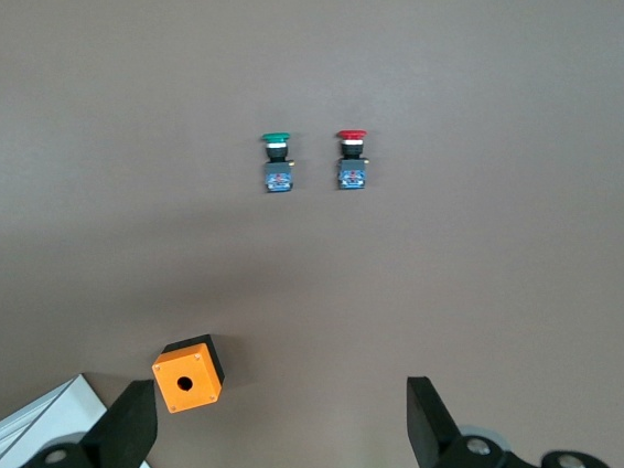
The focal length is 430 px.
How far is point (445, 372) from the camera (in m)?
0.666
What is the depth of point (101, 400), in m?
0.670
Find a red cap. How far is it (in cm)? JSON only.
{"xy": [350, 134], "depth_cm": 57.1}
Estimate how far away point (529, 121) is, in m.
0.587
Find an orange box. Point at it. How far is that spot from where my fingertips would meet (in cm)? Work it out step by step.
Where the fingertips would meet: at (282, 385), depth ~ 16.4 cm
Orange box: at (189, 372), depth ~ 59.7 cm
Forward = object depth - fingertip depth = 59.7 - 16.4 = 43.3 cm
Right of the fingertips ~ -15.9 cm
Down from the fingertips ~ 14.0 cm
Total distance = sqrt(forward**2 + right**2 + down**2) = sqrt(43.3**2 + (-15.9)**2 + 14.0**2) = 48.2 cm
